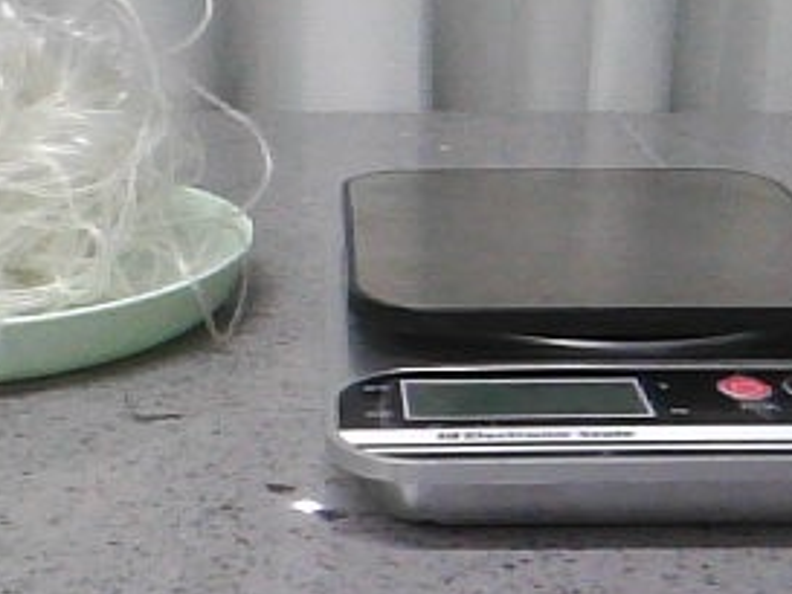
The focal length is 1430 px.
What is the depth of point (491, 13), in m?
0.824
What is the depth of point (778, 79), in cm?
81.7
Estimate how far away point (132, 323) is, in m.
0.390
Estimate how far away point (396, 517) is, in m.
0.303
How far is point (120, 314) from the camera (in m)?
0.386
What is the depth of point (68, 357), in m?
0.382
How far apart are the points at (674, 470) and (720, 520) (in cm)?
2.2
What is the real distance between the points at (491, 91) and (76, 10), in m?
0.242
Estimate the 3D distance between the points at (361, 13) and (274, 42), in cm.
7.1
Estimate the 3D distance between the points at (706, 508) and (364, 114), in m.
0.514
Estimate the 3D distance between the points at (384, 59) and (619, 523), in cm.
51.2
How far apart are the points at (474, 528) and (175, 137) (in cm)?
52.5
